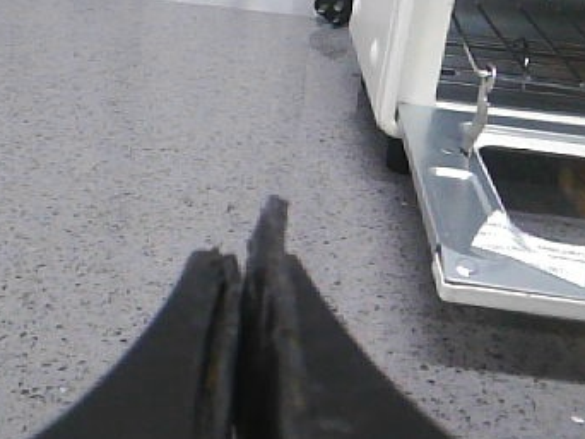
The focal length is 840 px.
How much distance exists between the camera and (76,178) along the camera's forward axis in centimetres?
39.2

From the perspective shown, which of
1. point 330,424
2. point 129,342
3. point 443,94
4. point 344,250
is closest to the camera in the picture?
point 330,424

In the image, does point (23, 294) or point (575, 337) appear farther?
point (575, 337)

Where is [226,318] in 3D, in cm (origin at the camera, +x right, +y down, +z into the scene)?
(-0.8, 1.2, 10.6)

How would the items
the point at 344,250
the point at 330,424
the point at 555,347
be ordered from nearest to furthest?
the point at 330,424 < the point at 555,347 < the point at 344,250

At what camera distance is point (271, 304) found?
103mm

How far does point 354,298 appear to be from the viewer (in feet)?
1.069

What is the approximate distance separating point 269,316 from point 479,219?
0.225 m

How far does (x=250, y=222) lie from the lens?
373 millimetres

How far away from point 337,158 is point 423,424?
0.378 m

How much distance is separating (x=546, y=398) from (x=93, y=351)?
0.147 m

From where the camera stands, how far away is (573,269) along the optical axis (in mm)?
291

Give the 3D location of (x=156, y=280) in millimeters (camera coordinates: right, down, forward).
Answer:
(-51, 23, 319)

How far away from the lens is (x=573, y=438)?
27.0cm

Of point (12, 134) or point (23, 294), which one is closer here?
point (23, 294)

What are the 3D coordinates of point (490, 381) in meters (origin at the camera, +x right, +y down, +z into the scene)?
(0.065, 0.053, 0.290)

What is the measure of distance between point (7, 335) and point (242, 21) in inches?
19.65

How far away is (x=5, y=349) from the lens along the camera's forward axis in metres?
0.271

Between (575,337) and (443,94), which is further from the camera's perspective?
(443,94)

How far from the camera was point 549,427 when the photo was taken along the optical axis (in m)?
0.272

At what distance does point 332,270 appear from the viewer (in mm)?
342

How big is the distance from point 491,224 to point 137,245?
138 mm

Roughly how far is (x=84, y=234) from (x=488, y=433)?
0.569ft
